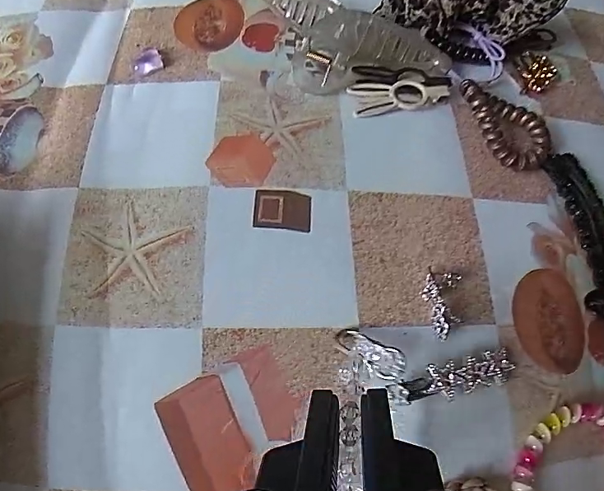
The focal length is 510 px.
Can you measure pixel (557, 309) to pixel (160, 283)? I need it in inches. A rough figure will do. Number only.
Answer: 7
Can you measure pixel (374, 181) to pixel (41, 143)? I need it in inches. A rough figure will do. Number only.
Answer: 7
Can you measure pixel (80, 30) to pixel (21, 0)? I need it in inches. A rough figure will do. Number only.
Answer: 3
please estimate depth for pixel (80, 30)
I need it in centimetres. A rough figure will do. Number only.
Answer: 27
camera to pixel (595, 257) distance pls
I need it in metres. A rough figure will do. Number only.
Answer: 0.23
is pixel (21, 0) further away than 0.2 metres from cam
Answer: Yes.
